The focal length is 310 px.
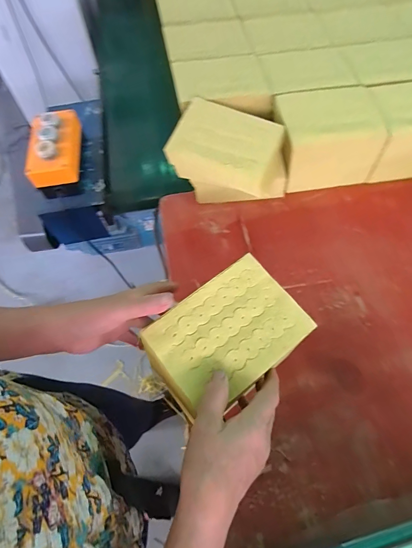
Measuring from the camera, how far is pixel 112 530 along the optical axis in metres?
0.265

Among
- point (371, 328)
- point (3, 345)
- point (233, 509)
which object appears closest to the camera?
point (233, 509)

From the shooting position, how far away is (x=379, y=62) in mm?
586

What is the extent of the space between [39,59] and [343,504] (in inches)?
54.67

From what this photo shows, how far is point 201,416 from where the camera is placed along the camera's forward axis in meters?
0.289

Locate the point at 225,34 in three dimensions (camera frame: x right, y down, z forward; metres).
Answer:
(0.041, -0.498, 0.645)

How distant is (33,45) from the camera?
98.9 cm

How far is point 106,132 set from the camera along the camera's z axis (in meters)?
0.630

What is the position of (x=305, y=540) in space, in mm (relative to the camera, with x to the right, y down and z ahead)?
(108, 289, 336)

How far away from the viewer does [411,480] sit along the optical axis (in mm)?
366

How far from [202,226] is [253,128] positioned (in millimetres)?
180

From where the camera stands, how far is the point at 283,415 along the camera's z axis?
0.409 meters

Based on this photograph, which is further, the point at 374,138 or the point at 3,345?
the point at 374,138

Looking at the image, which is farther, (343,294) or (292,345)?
(343,294)

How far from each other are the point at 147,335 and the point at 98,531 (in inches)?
6.57

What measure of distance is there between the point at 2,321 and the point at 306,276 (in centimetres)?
42.0

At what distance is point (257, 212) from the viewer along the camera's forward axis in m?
0.568

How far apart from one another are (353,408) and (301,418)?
7.2 cm

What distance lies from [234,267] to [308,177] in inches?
11.77

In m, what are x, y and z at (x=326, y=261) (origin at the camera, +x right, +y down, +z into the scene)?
(0.202, -0.021, 0.522)

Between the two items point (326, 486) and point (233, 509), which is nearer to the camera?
point (233, 509)

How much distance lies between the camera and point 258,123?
0.509 meters

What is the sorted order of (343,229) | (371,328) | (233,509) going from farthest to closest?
(343,229), (371,328), (233,509)
